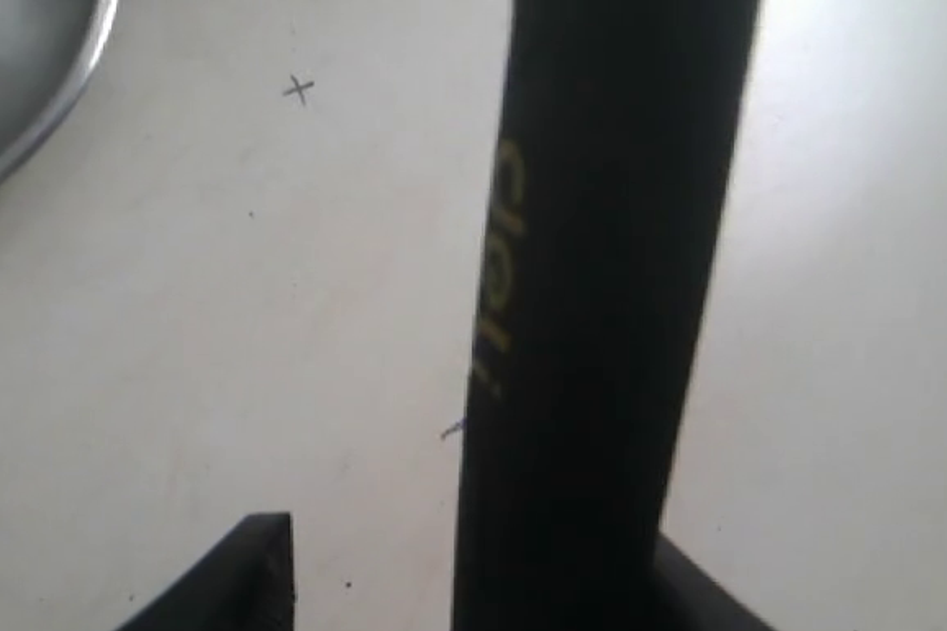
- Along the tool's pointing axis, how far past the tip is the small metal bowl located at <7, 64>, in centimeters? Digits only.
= 10.9
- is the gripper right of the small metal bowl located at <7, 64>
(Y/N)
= Y
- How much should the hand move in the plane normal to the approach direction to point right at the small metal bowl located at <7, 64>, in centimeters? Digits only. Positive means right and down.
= [-10.7, -6.9]
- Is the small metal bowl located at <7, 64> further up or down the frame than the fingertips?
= up
